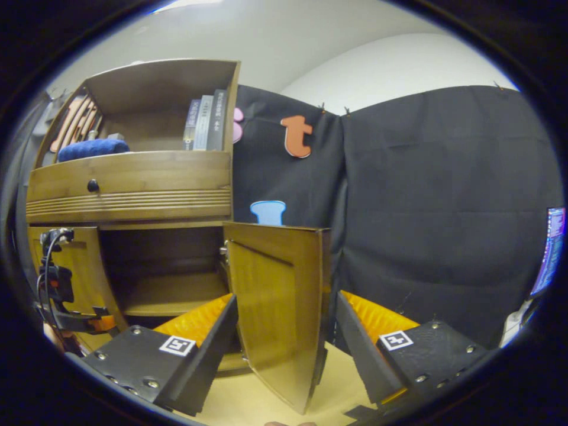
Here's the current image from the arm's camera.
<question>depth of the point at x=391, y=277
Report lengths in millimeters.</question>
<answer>about 730 mm</answer>
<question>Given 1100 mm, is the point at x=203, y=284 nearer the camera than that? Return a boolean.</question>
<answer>true</answer>
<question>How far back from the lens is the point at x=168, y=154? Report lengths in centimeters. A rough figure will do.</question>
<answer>about 31 cm</answer>
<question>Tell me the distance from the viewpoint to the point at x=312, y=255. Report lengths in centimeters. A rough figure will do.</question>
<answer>about 12 cm</answer>
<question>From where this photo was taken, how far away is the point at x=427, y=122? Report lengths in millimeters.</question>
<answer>about 630 mm</answer>
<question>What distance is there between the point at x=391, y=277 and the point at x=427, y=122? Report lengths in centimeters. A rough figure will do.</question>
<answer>about 87 cm</answer>
